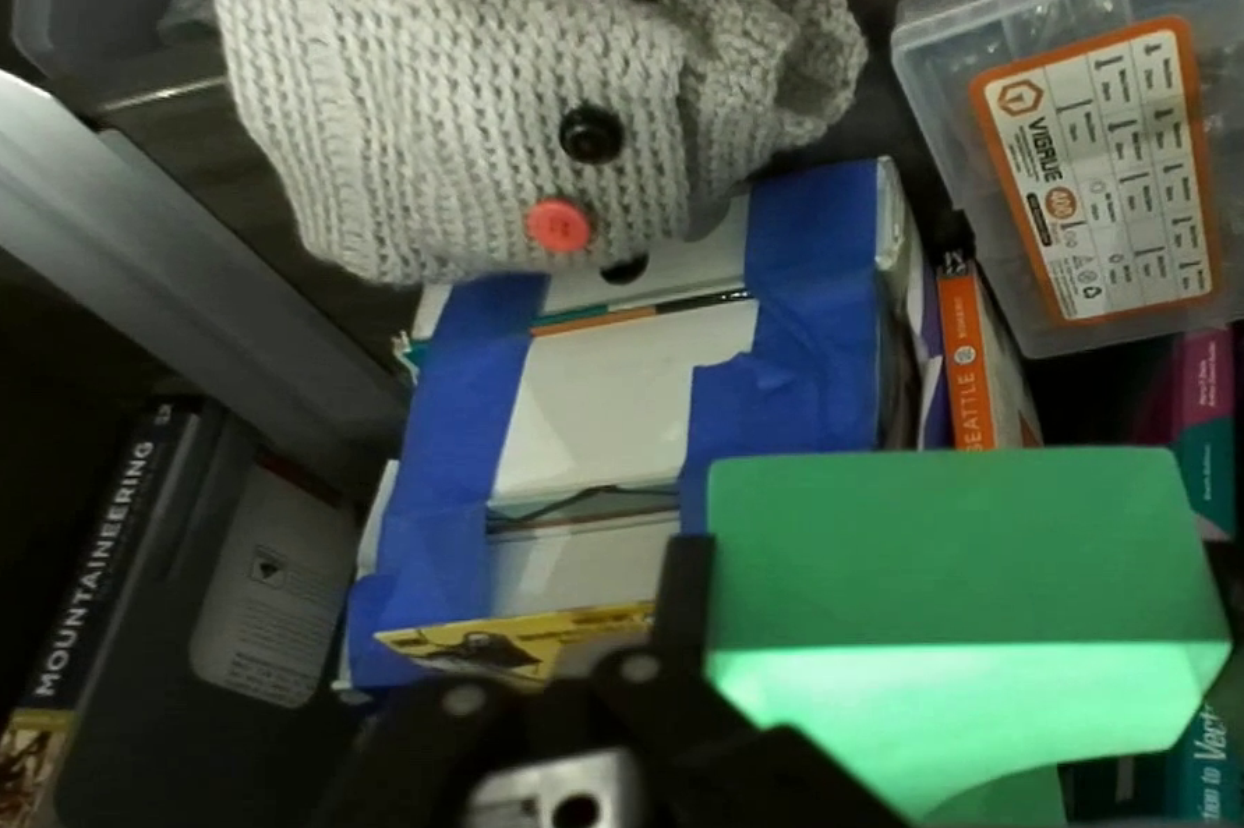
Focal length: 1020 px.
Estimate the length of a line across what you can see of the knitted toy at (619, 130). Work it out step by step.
Physical size ≈ 18.6 cm
Edge pixels: (246, 130), (827, 130)
Apparent size = 827 - 246 = 581 px
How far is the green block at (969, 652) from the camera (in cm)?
16.0
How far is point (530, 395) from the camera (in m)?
0.370
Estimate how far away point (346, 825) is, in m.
0.091
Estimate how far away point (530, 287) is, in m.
0.393
